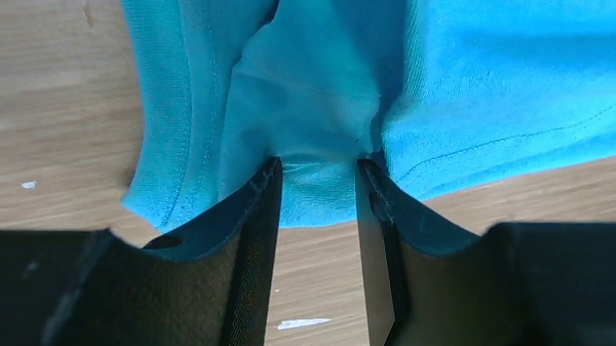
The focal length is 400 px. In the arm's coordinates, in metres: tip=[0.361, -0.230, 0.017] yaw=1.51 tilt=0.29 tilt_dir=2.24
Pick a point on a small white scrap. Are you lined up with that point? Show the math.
Small white scrap: pixel (293, 323)
Going straight down, the gripper lands at: (320, 165)
Gap right in the picture ≈ -0.016 m
Gap up in the picture ≈ -0.156 m
Picture right, in the arm's axes = (cos(yaw), sin(yaw)) = (cos(1.51), sin(1.51)) = (0.061, 0.998)
Picture up, in the arm's axes = (-sin(yaw), cos(yaw)) = (-0.998, 0.061)
Move = gap right × picture right + gap up × picture up = -0.016 × (0.061, 0.998) + (-0.156) × (-0.998, 0.061) = (0.155, -0.025) m
New position = tip + move = (0.361, -0.230) + (0.155, -0.025) = (0.516, -0.255) m
Length of the move = √(0.155² + (-0.025)²) = 0.157 m
Lined up (within 0.02 m)? 0.157 ≥ 0.02, so no
